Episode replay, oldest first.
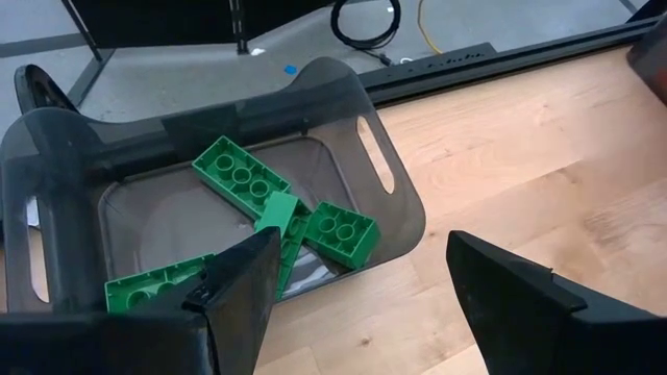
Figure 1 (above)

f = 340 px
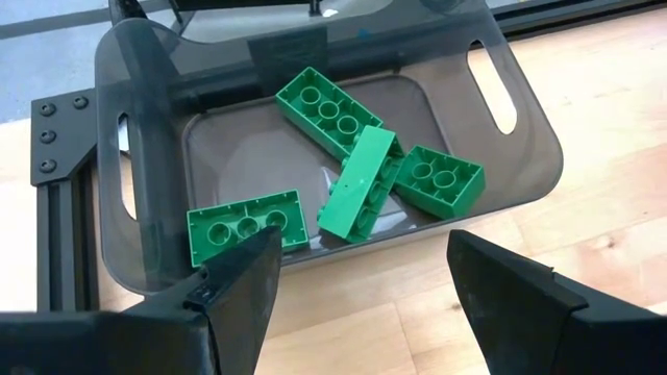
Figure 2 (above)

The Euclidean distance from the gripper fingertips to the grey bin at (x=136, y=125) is 160 millimeters.
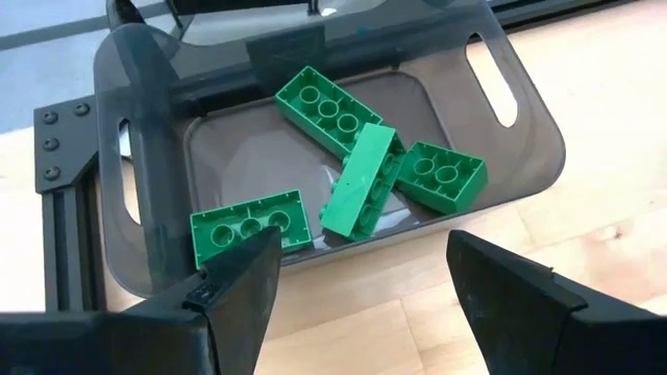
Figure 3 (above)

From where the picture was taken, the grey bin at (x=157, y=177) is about 199 millimeters away.
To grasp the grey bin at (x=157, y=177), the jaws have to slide left.
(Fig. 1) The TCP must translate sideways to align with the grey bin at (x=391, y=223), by 26 millimeters to the right.
